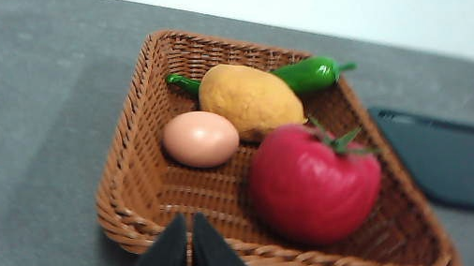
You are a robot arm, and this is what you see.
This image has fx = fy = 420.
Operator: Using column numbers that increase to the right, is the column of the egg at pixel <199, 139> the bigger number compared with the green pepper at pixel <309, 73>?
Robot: no
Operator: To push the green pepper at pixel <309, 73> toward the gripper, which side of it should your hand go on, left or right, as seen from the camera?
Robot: right
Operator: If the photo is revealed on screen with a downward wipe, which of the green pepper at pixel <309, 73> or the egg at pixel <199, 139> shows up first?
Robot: the green pepper
